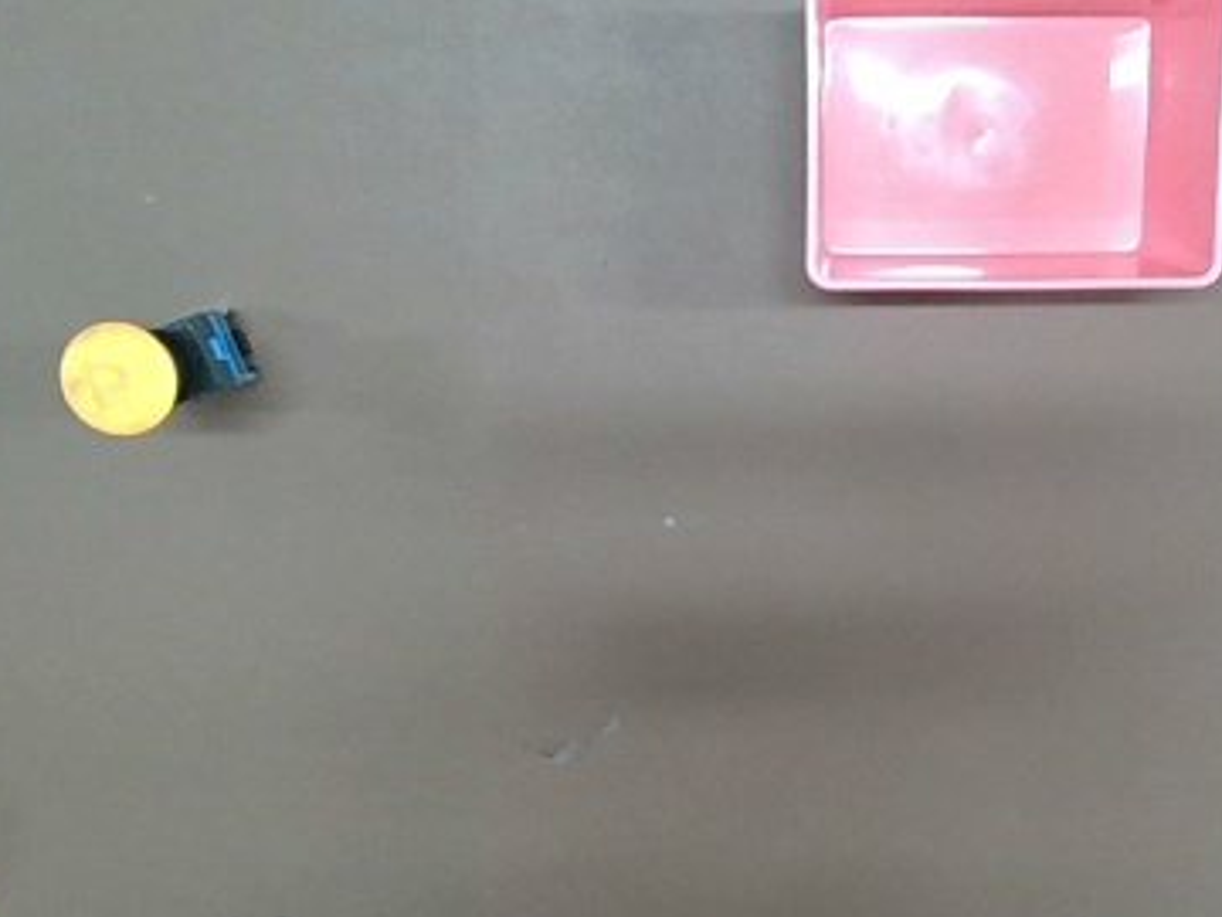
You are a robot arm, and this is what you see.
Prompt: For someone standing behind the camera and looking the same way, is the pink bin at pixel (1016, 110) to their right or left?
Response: Right.

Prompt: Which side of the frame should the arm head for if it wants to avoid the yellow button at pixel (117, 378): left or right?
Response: Right.

